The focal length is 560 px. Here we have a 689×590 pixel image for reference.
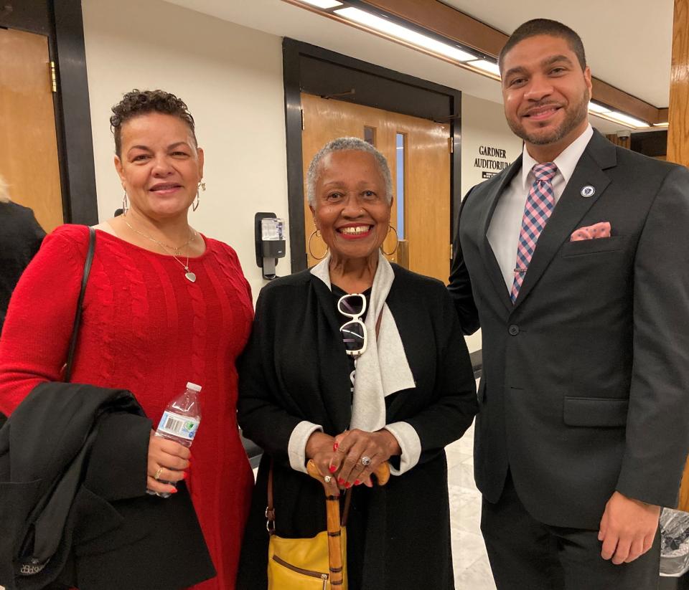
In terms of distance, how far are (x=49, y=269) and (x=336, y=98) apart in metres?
3.43

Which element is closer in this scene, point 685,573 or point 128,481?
point 128,481

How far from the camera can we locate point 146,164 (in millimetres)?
1312

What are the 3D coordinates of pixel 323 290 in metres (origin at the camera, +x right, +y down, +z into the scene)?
(-0.05, -0.01, 1.44)

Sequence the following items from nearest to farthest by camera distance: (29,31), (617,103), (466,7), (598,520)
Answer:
1. (598,520)
2. (29,31)
3. (466,7)
4. (617,103)

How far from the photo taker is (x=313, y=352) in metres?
1.37

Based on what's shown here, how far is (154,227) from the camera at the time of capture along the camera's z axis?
1.37 metres

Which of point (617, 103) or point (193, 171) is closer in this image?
point (193, 171)

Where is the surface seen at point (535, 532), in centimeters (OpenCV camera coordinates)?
(51, 63, 149)

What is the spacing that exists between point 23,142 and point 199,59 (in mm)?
1152

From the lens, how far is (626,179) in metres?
1.31

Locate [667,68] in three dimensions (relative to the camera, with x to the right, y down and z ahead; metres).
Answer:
(3.20, -2.25, 5.57)

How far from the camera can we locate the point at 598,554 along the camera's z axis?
1.36m

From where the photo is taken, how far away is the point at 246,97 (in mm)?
3559

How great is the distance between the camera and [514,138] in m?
6.67

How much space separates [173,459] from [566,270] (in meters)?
0.96

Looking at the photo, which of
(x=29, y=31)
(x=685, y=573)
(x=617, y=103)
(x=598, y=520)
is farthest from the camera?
(x=617, y=103)

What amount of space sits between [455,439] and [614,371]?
0.41 m

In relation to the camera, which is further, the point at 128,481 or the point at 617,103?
the point at 617,103

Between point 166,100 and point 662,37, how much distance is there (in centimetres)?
465

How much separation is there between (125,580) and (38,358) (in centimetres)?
49

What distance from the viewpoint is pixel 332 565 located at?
4.13 feet

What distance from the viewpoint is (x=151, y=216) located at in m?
1.36
